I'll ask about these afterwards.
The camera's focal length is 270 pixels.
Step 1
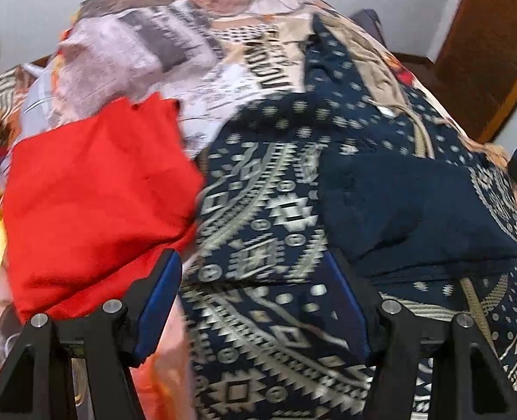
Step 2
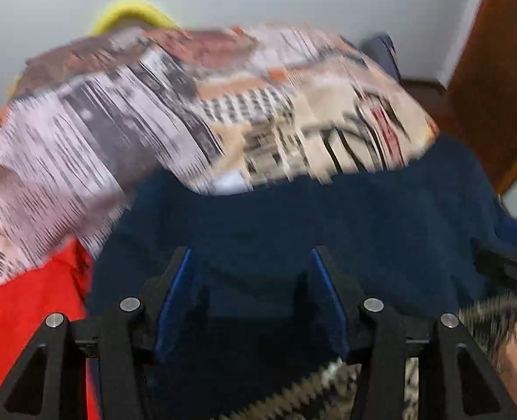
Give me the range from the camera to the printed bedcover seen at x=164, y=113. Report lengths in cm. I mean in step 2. I'd say 28.9 cm.
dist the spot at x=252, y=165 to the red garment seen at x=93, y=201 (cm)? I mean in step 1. I'd say 15.9 cm.
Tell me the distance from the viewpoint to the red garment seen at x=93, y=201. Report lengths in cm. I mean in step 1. Maybe 22.5 cm.
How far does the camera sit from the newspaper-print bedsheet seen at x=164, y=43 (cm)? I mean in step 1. It's 36.5 cm away.
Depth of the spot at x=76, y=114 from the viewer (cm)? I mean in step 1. The depth is 32.1 cm.
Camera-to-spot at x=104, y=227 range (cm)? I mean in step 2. 25.4 cm or so.
